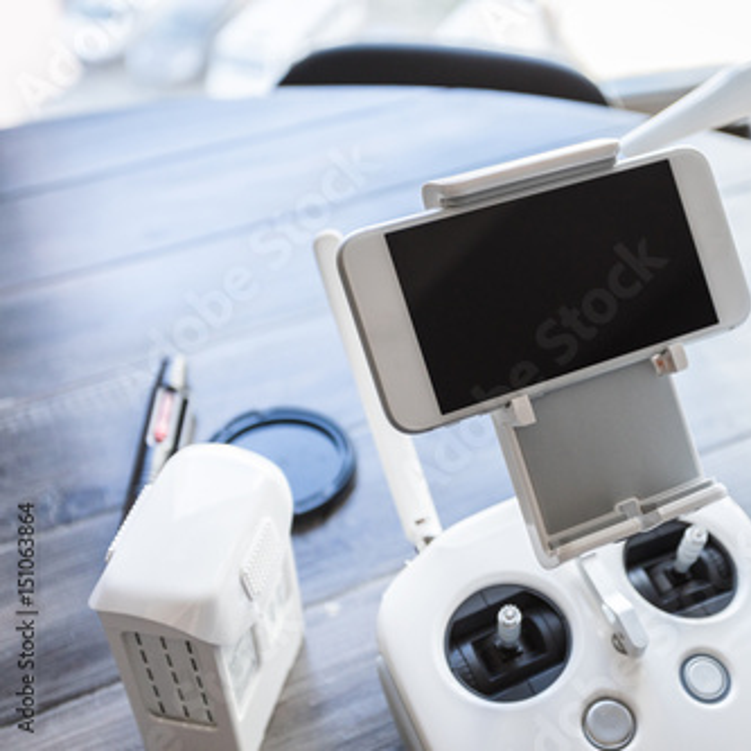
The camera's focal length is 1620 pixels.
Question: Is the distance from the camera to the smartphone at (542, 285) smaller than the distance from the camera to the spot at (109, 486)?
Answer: Yes

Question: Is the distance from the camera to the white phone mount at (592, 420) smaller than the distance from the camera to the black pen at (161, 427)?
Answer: Yes

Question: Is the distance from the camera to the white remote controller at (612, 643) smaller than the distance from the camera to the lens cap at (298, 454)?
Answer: Yes

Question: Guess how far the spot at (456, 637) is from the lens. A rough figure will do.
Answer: Roughly 62 centimetres

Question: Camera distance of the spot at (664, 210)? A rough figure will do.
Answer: Roughly 60 centimetres

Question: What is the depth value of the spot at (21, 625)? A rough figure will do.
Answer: Roughly 67 centimetres

